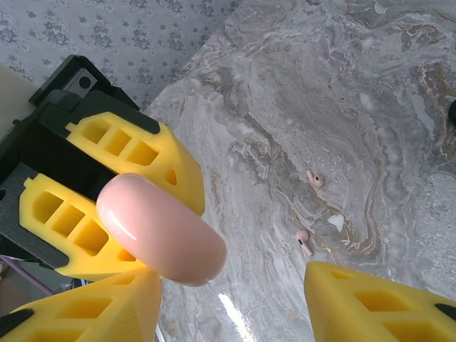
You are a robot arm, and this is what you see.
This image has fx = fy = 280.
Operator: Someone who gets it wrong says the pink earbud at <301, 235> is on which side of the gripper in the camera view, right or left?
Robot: left
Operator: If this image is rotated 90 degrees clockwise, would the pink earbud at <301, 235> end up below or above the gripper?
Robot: below
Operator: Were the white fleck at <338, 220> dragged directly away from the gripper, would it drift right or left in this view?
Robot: right
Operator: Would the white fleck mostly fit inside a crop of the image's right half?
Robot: yes
